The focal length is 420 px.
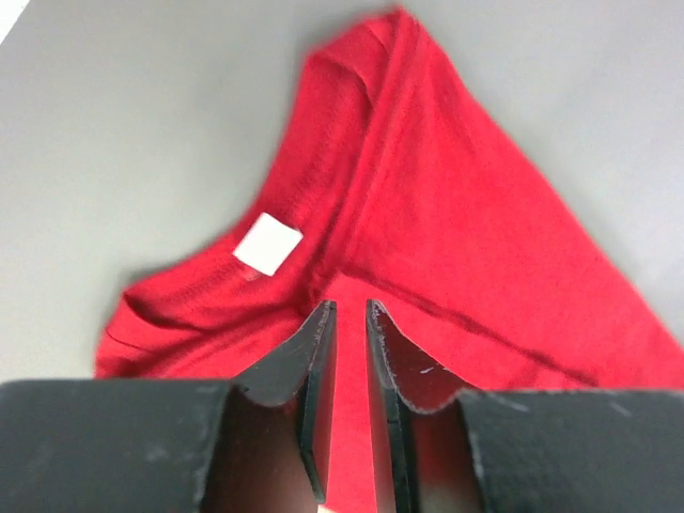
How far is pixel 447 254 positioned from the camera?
0.22m

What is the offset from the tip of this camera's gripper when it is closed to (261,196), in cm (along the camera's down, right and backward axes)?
(-4.8, -4.2, -4.9)

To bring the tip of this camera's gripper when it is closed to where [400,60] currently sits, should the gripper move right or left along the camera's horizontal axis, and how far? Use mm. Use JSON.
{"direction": "right", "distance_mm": 22}

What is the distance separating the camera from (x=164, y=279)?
0.659 feet

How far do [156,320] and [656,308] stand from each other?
300mm

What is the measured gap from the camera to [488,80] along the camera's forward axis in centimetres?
20.2

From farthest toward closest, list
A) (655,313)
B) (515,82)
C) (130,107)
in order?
(655,313) > (515,82) > (130,107)

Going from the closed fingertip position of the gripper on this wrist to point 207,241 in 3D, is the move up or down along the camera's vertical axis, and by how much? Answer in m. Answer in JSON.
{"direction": "up", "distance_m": 0.027}

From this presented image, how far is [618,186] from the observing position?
0.23 metres

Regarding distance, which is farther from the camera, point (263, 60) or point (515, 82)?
point (515, 82)

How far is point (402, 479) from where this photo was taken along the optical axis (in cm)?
6.1

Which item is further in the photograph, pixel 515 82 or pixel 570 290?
pixel 570 290

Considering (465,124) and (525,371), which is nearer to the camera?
(465,124)

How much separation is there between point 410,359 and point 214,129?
5.73 inches

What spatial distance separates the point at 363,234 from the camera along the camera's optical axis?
0.686 ft

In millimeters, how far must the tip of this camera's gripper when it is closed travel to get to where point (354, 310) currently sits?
70

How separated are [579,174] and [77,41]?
0.25 m

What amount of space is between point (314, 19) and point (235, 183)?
80 millimetres

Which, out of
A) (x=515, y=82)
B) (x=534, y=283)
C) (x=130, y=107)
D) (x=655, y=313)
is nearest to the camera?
(x=130, y=107)

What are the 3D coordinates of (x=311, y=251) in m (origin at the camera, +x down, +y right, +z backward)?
(-0.003, -0.018, -0.205)

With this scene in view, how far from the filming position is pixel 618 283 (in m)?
0.24

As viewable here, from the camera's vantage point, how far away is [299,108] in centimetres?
18.8

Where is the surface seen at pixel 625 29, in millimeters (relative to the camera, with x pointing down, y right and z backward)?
(-114, 139, -207)

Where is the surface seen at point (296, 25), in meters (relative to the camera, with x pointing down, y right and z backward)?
(-0.101, -0.022, -0.180)

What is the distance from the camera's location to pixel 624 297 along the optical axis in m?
0.24

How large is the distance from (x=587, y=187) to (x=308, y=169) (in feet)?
0.51

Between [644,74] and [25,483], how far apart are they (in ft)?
0.92
